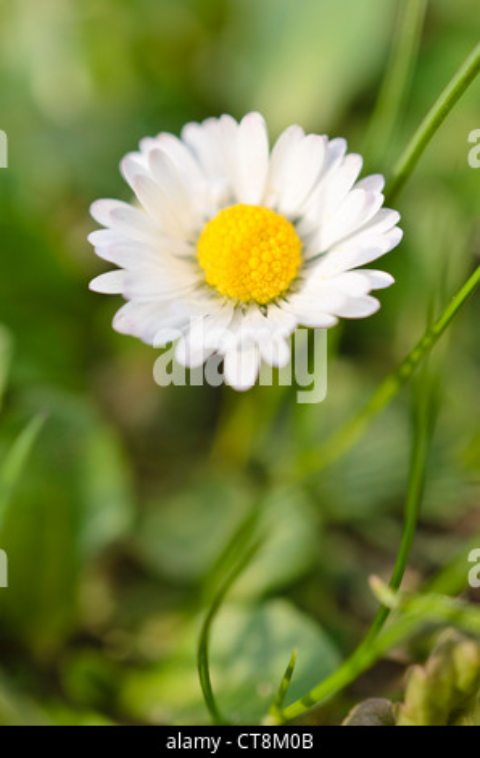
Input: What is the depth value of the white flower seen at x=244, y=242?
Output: 8.6cm
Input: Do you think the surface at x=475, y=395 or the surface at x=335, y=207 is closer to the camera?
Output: The surface at x=335, y=207
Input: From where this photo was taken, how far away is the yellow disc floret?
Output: 8.6cm
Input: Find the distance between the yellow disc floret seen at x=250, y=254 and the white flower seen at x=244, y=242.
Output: 0.1cm
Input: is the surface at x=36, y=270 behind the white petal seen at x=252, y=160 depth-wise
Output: Yep
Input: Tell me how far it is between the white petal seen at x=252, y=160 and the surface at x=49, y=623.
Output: 4.7cm
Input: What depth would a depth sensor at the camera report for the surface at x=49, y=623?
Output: 11.1cm
